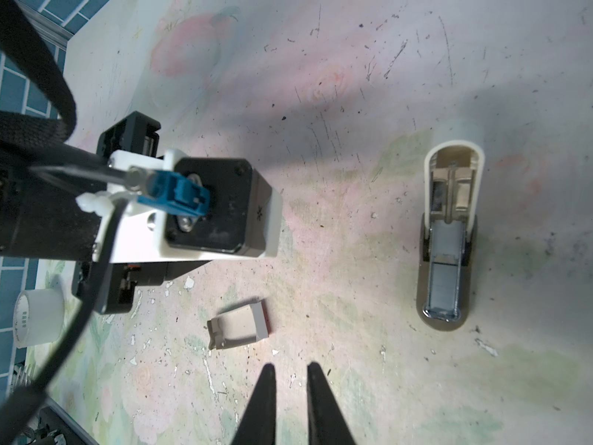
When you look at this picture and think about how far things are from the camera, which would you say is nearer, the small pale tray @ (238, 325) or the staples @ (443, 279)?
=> the staples
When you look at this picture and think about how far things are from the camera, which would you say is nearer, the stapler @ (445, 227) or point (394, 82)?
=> the stapler @ (445, 227)
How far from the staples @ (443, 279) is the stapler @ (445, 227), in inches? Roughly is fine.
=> 1 in
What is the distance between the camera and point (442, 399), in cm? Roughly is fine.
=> 15 cm
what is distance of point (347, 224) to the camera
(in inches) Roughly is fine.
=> 8 in
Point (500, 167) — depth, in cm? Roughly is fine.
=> 16 cm
